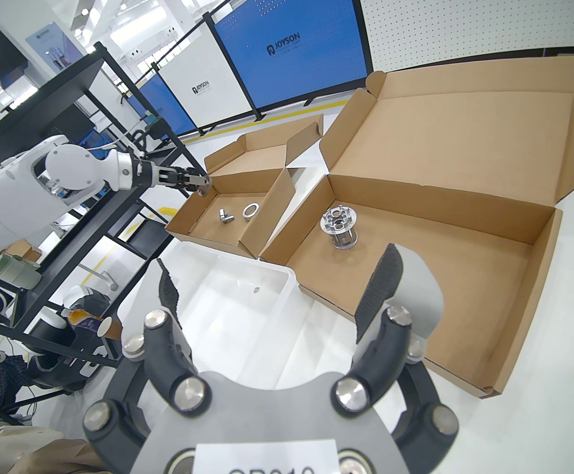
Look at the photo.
Input: does the surface at [244, 357] sit further than 50 centimeters away from the lens
(yes/no)
Output: no
Input: For this image, determine the depth of the surface at [388, 11].
Output: 113.5 centimeters
Input: which is deeper the surface at [125, 168] or the surface at [465, 30]
Output: the surface at [465, 30]
Input: How far is the surface at [125, 168] to the surface at [459, 453]?
Output: 61.1 centimeters
Input: Please compute the straight-line distance between the surface at [244, 357] and the surface at [465, 30].
Output: 182.5 centimeters
Input: distance camera the surface at [182, 5]
Output: 265.7 centimeters
Input: Which lies at a shorter distance from the camera: the surface at [459, 453] or the surface at [356, 81]?
Output: the surface at [459, 453]
